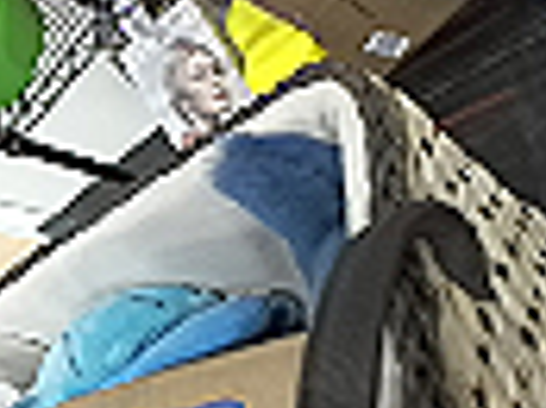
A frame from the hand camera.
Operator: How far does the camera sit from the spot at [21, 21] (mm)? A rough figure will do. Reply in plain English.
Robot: From the lens, the spot at [21, 21] is about 630 mm away.
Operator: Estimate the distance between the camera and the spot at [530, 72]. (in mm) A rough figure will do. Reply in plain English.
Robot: In camera coordinates, the spot at [530, 72] has a depth of 842 mm.
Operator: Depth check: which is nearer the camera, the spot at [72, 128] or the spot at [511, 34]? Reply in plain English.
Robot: In the depth comparison of the spot at [72, 128] and the spot at [511, 34], the closer one is the spot at [511, 34].
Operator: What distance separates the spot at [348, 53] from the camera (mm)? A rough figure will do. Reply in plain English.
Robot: Relative to the camera, the spot at [348, 53] sits at a depth of 695 mm.
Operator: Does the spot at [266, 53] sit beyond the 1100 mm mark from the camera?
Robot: no
